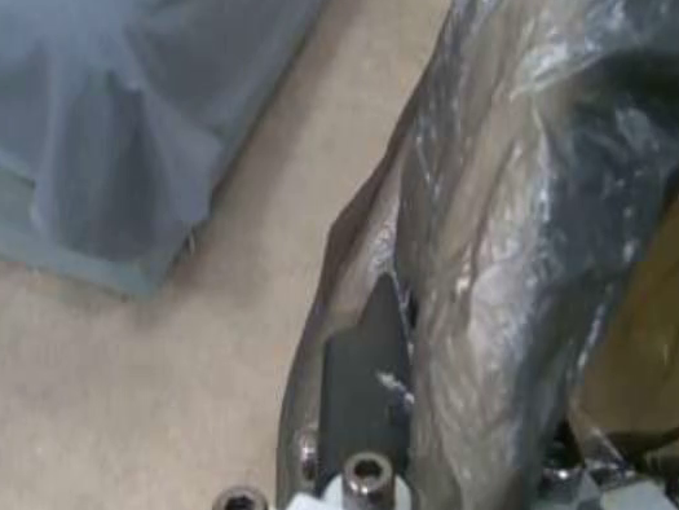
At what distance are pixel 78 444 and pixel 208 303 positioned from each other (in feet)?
0.60

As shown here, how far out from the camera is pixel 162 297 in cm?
74.7

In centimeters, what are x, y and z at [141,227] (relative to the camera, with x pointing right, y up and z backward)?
(-19.1, 1.9, -62.1)

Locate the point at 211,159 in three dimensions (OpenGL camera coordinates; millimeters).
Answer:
(-130, 71, -659)

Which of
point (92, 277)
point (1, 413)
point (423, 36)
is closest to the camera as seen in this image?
point (1, 413)

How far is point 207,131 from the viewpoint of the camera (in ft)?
2.19

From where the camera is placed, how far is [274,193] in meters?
0.85

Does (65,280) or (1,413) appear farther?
(65,280)

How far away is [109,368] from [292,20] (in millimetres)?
411

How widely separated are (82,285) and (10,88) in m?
0.26

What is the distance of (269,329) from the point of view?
0.71m

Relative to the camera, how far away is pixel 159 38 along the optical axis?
0.58m

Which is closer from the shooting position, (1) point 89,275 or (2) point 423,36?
(1) point 89,275

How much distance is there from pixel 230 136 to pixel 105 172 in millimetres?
187

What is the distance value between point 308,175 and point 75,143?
1.211ft

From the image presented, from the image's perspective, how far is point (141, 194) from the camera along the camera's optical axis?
59.9 centimetres

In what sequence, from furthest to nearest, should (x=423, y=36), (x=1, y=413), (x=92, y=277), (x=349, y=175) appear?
(x=423, y=36) > (x=349, y=175) > (x=92, y=277) > (x=1, y=413)

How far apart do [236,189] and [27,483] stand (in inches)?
14.90

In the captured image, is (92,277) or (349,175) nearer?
(92,277)

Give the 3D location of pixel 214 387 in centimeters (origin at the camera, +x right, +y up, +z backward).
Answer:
(-13.1, -10.6, -66.4)

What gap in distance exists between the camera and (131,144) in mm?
566

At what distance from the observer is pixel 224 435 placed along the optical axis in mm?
630

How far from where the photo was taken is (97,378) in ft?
2.23
